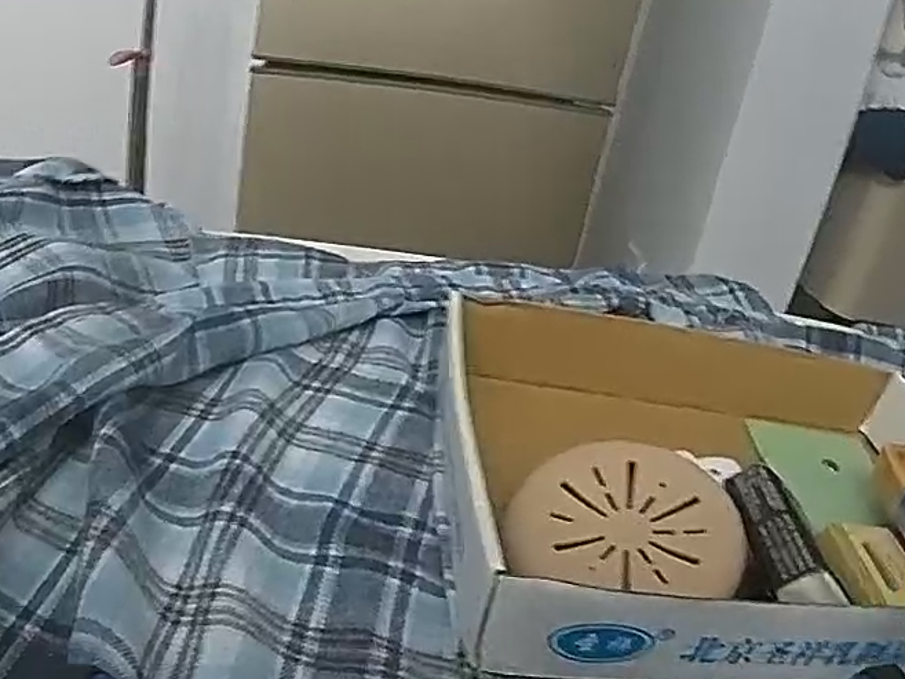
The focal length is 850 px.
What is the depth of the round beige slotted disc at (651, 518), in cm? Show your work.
Real size ≈ 7.9 cm
Opposite edges: (511, 502), (742, 529)
Apparent size = √((742 − 511)² + (529 − 502)²) = 233 px
Depth = focal length × real size ÷ apparent size = 850 × 7.9 ÷ 233 = 28.8 cm
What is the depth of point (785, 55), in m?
1.254
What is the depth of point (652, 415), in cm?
39.4
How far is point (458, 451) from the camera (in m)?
0.278
